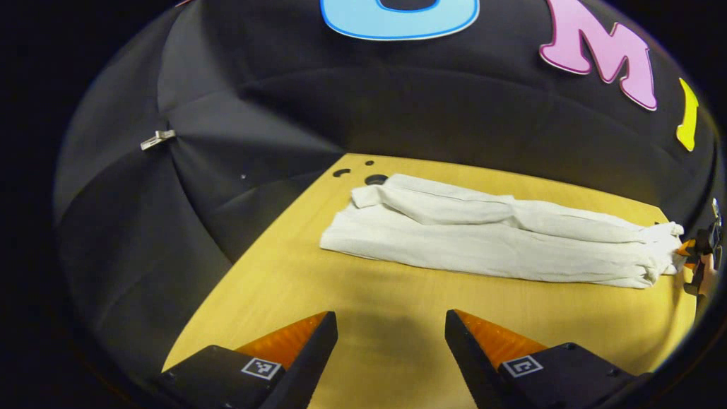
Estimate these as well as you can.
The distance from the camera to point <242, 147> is 52.6 centimeters.
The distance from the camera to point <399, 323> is 22.2 centimeters.
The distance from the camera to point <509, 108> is 32.6 centimeters.
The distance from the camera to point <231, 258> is 61.3 centimeters.
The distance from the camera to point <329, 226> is 37.1 centimeters.
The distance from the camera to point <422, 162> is 51.8 centimeters.
